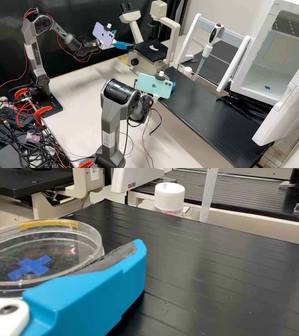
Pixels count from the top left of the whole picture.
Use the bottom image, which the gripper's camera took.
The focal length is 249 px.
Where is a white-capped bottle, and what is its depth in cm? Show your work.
Position in the image: (169, 198)
Edge pixels: (154, 196), (184, 199)
Size in pixels = sqrt((184 - 154)^2 + (199 - 196)^2) = 30 px
Actual size: about 4.0 cm
Depth = focal length * actual size / size in pixels = 249 * 4.0 / 30 = 33.2 cm
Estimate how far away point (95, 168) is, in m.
0.401
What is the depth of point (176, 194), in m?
0.326
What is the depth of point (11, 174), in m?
0.433
